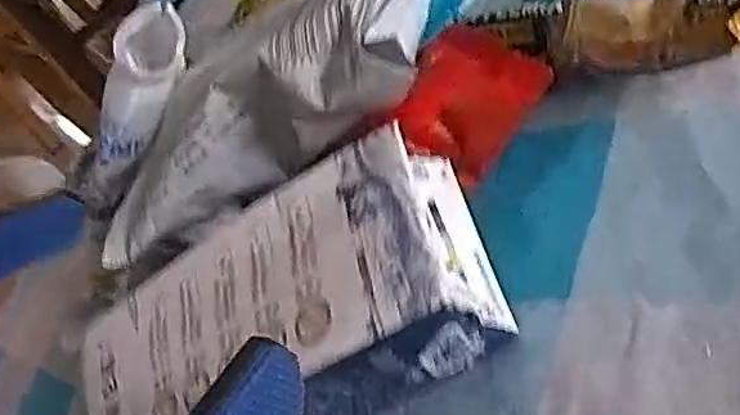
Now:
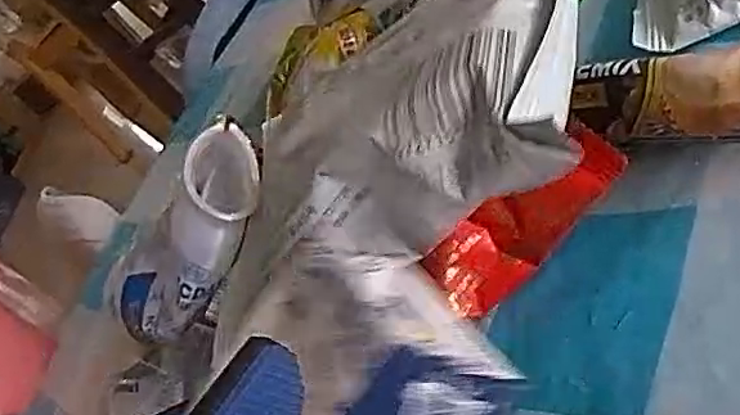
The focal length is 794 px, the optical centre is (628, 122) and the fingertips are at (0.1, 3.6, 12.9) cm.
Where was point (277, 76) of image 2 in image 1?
[230, 25]
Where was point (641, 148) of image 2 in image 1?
[561, 77]
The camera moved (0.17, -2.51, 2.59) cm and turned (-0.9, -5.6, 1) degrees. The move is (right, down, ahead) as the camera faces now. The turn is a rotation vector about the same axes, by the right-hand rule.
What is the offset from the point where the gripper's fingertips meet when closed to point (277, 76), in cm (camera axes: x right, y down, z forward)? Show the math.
In image 1: (230, 25)
Lens distortion: too large to triangulate
Depth by eye ≈ 30.0 cm
Right of the camera ≈ -14.3 cm
Down from the camera ≈ -1.9 cm
From the fingertips = (right, down, depth) - fingertips = (-14.3, -1.9, 30.0) - (0.1, 3.6, 12.9) = (-14.4, -5.5, 17.1) cm
Between the fingers? no
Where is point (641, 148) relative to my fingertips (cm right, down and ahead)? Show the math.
In image 1: (561, 77)
Lens distortion: small
Without the rotation = (561, 77) rotated by (0.9, 5.6, -1) degrees = (638, 65)
Parallax in y = 65 - 148 = -83 px
Pixels from centre = 65 - 122 = -57 px
Depth = (focal length · move down - pixels from centre · move ahead) / parallax = (794 · (-2.51) - (-57) · 2.59) / (-83) = (-1992.94 - (-147.63)) / (-83) = -1845.31 / (-83) = 22.2 cm
Right of the camera = (x - centre x) · depth / focal length = (641 - 628) · 22.2 / 794 = 0.4 cm
Down from the camera = (y - centre y) · depth / focal length = (148 - 122) · 22.2 / 794 = 0.7 cm
From the fingertips = (right, down, depth) - fingertips = (0.4, 0.7, 22.2) - (0.1, 3.6, 12.9) = (0.3, -2.9, 9.3) cm
Between the fingers? no
